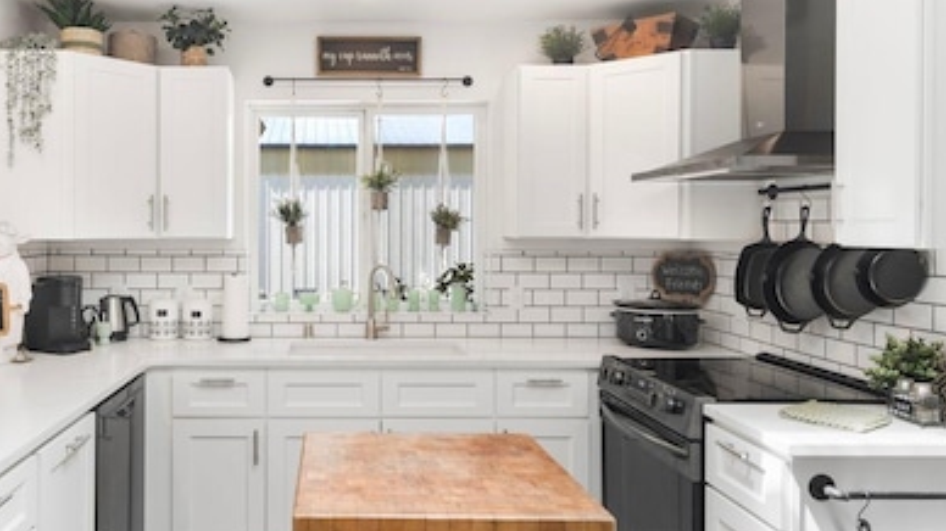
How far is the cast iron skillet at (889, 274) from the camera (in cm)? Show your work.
Opposite edges: (858, 277), (929, 277)
Physical size ≈ 21.7 cm
Apparent size = 929 - 858 = 71 px
Focal length ≈ 1000 px
Depth = focal length · physical size / apparent size = 1000 · 21.7 / 71 = 305.6 cm
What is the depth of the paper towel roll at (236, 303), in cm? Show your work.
Opposite edges: (235, 273), (235, 342)
Physical size ≈ 32.9 cm
Apparent size = 342 - 273 = 69 px
Depth = focal length · physical size / apparent size = 1000 · 32.9 / 69 = 476.8 cm
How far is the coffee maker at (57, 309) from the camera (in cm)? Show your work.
Opposite edges: (57, 274), (57, 354)
Physical size ≈ 35.4 cm
Apparent size = 354 - 274 = 80 px
Depth = focal length · physical size / apparent size = 1000 · 35.4 / 80 = 442.5 cm
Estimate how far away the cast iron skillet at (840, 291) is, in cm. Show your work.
Opposite edges: (844, 246), (844, 329)
Physical size ≈ 28.1 cm
Apparent size = 329 - 246 = 83 px
Depth = focal length · physical size / apparent size = 1000 · 28.1 / 83 = 338.6 cm
